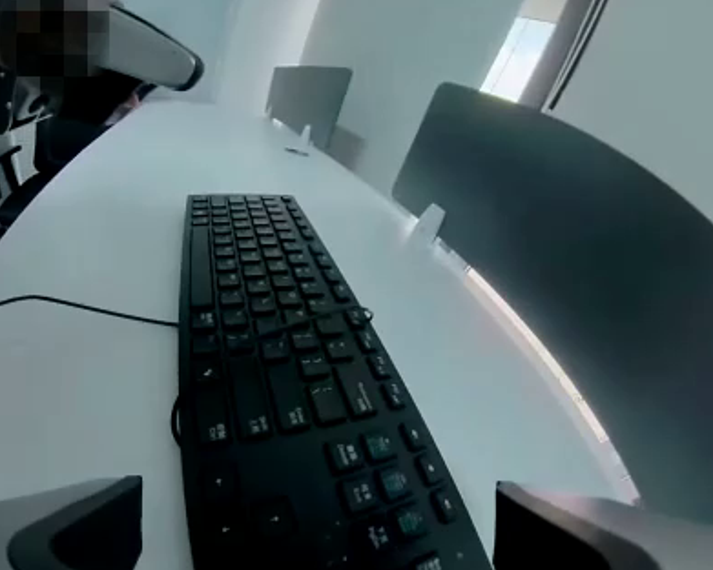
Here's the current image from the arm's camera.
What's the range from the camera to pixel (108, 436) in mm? 86 mm.
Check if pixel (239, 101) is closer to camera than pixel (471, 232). Nope.
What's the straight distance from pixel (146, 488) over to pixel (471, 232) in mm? 463 mm.
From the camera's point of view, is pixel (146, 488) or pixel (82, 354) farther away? Pixel (82, 354).
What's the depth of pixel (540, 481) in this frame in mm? 172 mm.
